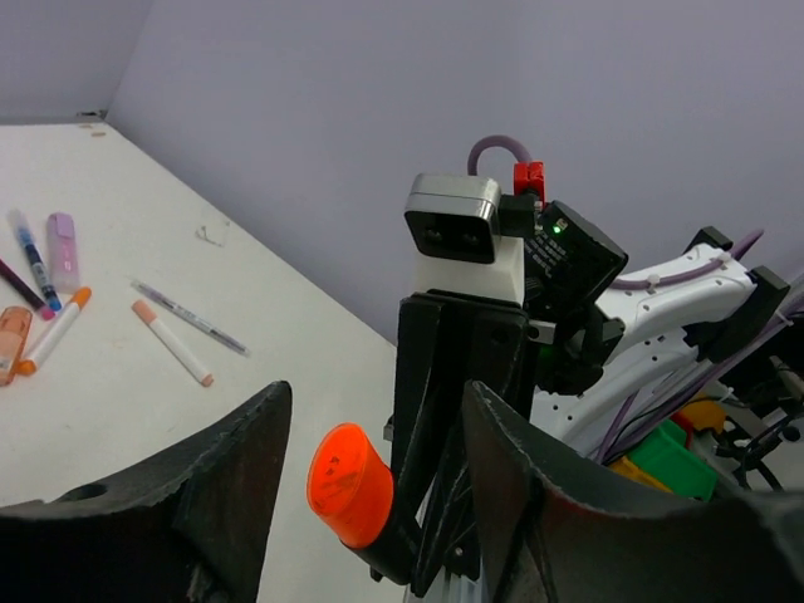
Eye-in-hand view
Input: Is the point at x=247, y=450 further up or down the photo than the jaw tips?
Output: Down
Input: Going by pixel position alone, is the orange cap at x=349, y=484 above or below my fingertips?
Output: Below
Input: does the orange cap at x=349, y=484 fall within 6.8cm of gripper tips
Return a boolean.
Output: True
